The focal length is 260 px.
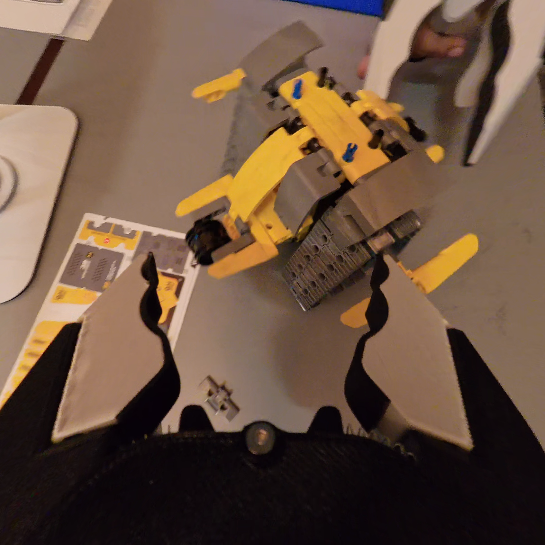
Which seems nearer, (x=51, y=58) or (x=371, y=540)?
(x=371, y=540)

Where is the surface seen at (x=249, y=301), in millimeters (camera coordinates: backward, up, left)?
(-236, -27, 22)

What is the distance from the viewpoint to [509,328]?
0.771ft

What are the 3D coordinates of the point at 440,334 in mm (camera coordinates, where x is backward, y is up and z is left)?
(-83, -20, -52)

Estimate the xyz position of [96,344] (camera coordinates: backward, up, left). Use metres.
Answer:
(-0.075, -0.021, 0.052)

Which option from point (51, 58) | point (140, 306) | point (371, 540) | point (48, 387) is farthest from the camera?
point (51, 58)

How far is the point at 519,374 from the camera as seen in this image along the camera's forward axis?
0.224 m

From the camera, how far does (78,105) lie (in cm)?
29.4

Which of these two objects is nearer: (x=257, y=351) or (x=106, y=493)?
(x=106, y=493)

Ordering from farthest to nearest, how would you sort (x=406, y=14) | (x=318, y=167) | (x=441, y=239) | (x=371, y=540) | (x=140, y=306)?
(x=441, y=239)
(x=406, y=14)
(x=318, y=167)
(x=140, y=306)
(x=371, y=540)

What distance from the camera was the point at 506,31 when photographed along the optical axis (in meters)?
0.167

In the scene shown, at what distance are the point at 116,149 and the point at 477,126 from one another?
328 mm

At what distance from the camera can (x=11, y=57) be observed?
311mm

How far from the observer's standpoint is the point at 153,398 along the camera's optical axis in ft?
0.209

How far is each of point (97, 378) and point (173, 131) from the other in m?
0.296

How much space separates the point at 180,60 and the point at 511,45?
32.4cm

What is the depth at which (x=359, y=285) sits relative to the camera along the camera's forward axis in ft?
0.798

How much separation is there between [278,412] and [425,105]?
1.188 feet

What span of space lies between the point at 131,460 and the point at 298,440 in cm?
3.2

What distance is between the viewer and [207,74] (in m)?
0.312

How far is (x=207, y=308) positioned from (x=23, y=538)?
0.194 m

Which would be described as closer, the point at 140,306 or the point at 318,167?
the point at 140,306

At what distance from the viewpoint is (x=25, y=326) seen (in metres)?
0.223
